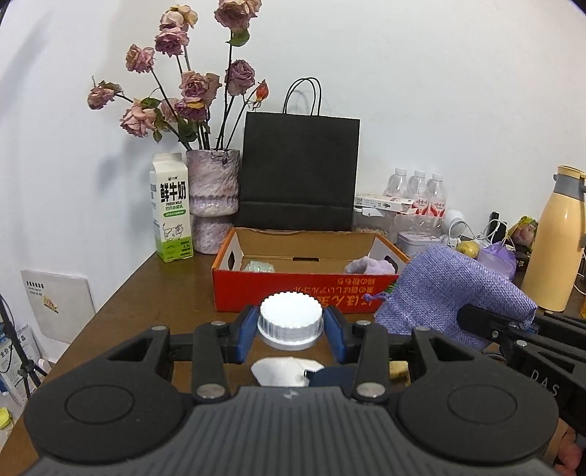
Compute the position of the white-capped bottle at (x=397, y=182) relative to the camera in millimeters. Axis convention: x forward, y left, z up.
(683, -286, 165)
